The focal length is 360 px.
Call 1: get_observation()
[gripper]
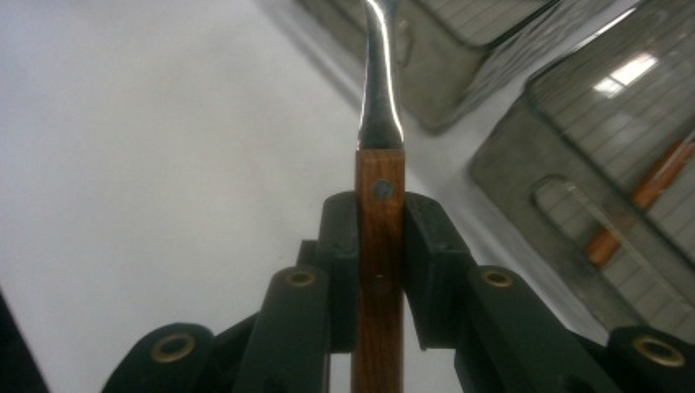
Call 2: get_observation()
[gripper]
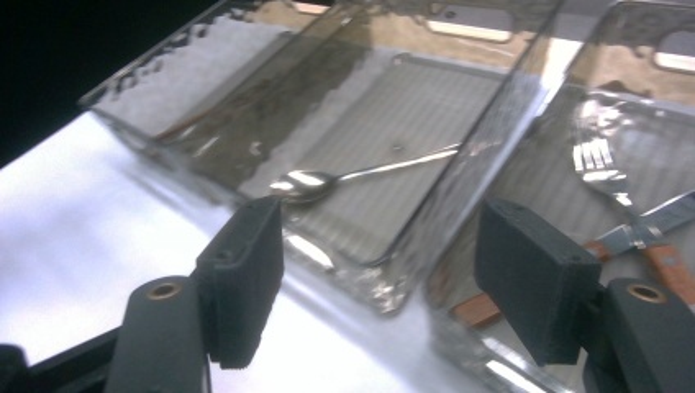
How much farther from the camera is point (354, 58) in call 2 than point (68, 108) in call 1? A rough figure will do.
13 centimetres.
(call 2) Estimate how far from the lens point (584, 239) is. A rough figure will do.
~22 centimetres.
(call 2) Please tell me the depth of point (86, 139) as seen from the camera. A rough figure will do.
~42 centimetres.
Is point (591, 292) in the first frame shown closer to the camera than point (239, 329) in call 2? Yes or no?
No.
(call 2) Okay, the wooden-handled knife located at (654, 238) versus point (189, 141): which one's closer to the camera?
The wooden-handled knife located at (654, 238).
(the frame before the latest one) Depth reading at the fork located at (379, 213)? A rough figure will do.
~8 centimetres.
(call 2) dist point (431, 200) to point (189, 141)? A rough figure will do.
~18 centimetres.
